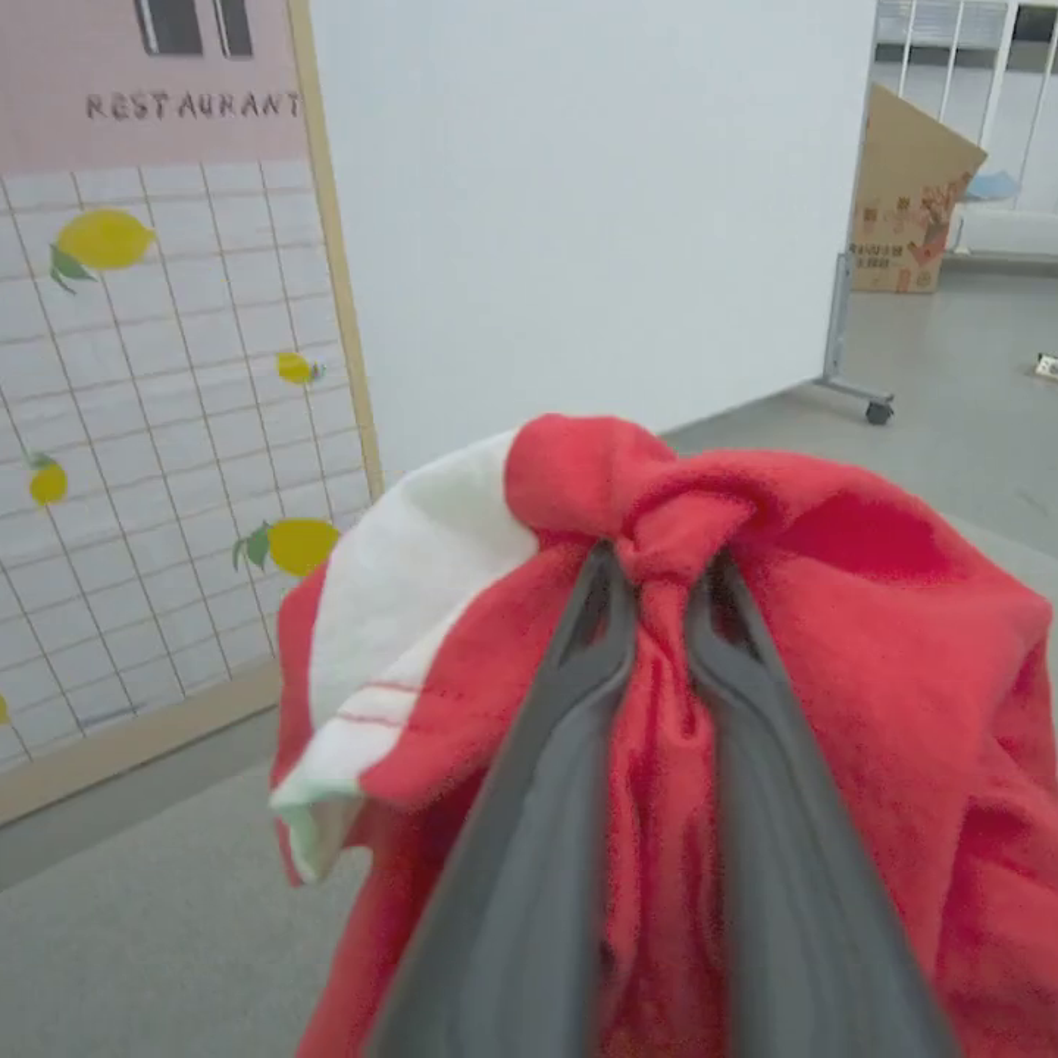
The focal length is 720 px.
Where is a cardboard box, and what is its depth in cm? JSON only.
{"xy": [922, 159], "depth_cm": 238.8}
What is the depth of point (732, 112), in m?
1.199
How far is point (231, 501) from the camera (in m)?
0.745
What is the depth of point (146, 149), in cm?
59.1
